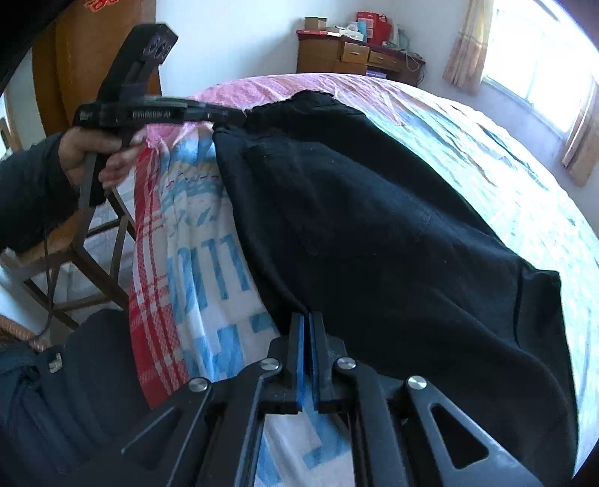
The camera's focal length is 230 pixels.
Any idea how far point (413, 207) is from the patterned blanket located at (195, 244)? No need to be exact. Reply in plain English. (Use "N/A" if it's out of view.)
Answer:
The real-world distance between point (413, 207) and the patterned blanket located at (195, 244) is approximately 16 centimetres.
